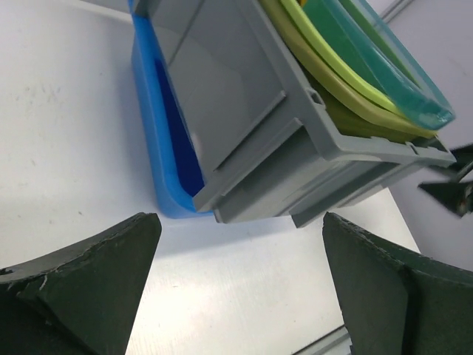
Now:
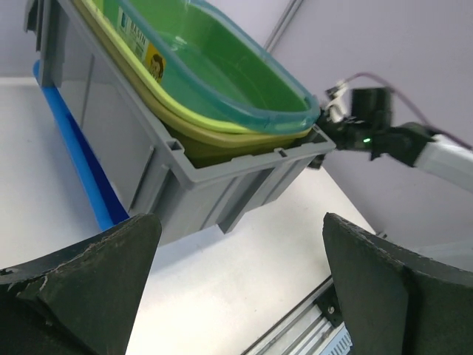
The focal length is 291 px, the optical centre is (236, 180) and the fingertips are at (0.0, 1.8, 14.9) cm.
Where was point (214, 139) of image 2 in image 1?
[358, 104]
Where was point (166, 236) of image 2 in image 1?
[250, 212]
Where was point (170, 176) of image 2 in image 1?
[295, 136]
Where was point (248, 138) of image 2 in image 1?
[390, 117]
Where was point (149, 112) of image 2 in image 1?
[285, 47]
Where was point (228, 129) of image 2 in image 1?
[375, 97]
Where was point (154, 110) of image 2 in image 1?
[291, 46]
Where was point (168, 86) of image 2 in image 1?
[314, 17]
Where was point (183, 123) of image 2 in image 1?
[329, 72]
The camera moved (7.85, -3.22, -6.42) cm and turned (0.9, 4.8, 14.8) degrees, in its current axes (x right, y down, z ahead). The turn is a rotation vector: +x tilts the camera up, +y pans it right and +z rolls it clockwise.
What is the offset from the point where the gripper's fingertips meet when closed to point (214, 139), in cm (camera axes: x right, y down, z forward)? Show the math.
Same point in image 1: (358, 104)
Lens distortion: small
With the camera's turn undone = (358, 104) rotated by (-0.9, -4.8, -14.8) degrees = (308, 86)
Shift in x = 308 − 214 = 94 px
Pixels from centre = 308 − 236 = 72 px
Depth = (focal length × move right − pixels from centre × move ahead) / shift = (291 × 7.85 − 72 × (-6.42)) / 94 = (2284.35 − (-462.24)) / 94 = 2746.59 / 94 = 29.2 cm
Right of the camera = (x − centre x) × depth / focal length = (214 − 236) × 29.2 / 291 = -2.2 cm
Down from the camera = (y − centre y) × depth / focal length = (139 − 180) × 29.2 / 291 = -4.1 cm
Offset = (right, down, depth) − fingertips = (-2.2, -4.1, 29.2) − (0.0, 1.8, 14.9) = (-2.2, -5.9, 14.3) cm
If I closed now, would that point be between the fingertips? no
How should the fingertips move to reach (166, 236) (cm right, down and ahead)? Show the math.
Same point in image 1: (250, 212)
Lens distortion: small
With the camera's turn undone = (250, 212) rotated by (-0.9, -4.8, -14.8) degrees = (234, 215)
Shift in x = 234 − 166 = 68 px
Pixels from centre = 234 − 236 = -2 px
Depth = (focal length × move right − pixels from centre × move ahead) / shift = (291 × 7.85 − (-2) × (-6.42)) / 68 = (2284.35 − 12.84) / 68 = 2271.51 / 68 = 33.4 cm
Right of the camera = (x − centre x) × depth / focal length = (166 − 236) × 33.4 / 291 = -8.0 cm
Down from the camera = (y − centre y) × depth / focal length = (236 − 180) × 33.4 / 291 = 6.4 cm
Offset = (right, down, depth) − fingertips = (-8.0, 6.4, 33.4) − (0.0, 1.8, 14.9) = (-8.0, 4.6, 18.5) cm
If I closed now, would that point be between the fingertips? no
